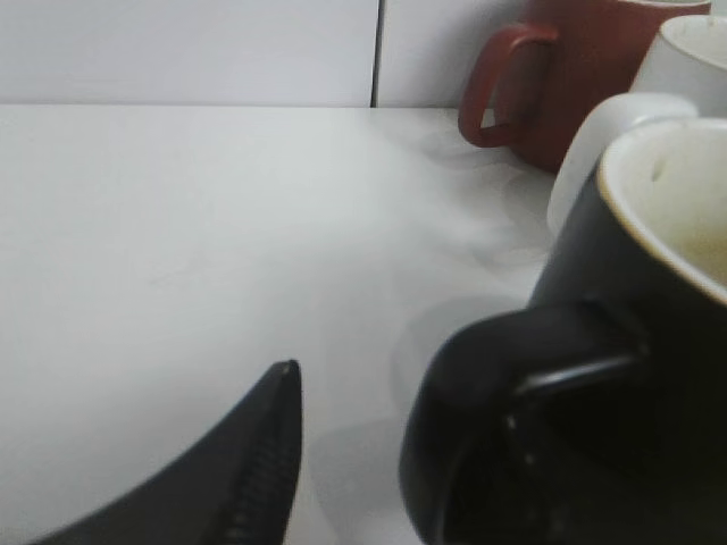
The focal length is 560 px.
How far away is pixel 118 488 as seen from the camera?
0.138 metres

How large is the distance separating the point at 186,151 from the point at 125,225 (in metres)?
0.066

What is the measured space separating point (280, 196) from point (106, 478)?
5.54 inches

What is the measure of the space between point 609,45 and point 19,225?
25.2 centimetres

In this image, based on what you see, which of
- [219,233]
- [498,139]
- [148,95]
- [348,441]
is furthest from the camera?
[148,95]

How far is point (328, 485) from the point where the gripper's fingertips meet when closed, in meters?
0.035

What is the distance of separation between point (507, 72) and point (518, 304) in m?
0.137

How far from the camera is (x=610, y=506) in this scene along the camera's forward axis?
6.9cm

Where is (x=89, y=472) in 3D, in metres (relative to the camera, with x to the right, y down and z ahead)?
(-0.068, 0.055, 0.140)

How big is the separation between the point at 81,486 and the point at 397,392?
3.39 inches

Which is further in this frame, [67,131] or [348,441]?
[67,131]

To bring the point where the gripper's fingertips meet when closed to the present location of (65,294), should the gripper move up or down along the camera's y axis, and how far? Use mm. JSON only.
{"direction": "up", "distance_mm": 21}

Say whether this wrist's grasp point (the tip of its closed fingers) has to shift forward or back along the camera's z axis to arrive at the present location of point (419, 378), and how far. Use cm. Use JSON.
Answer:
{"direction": "forward", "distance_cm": 5.4}

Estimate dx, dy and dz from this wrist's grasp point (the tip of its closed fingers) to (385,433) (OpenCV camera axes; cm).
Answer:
(0.3, 1.5, 3.7)

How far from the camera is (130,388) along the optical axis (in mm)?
162

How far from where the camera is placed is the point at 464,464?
0.285ft

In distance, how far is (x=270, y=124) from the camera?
31.0cm

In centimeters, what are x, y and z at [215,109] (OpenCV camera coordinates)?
(-8.4, -8.2, 31.8)

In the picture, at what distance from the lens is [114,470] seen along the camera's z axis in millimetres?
141

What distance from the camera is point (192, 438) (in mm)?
150

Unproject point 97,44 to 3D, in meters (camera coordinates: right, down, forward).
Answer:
(-0.139, -0.109, 0.294)

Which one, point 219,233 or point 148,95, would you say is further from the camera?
point 148,95

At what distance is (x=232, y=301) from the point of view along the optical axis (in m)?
0.194

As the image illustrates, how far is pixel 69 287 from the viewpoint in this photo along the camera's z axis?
193 millimetres

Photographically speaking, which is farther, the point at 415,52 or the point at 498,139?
the point at 415,52

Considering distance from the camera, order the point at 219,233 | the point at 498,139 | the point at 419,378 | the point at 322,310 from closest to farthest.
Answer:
the point at 419,378
the point at 322,310
the point at 219,233
the point at 498,139

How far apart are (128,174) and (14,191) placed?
45 mm
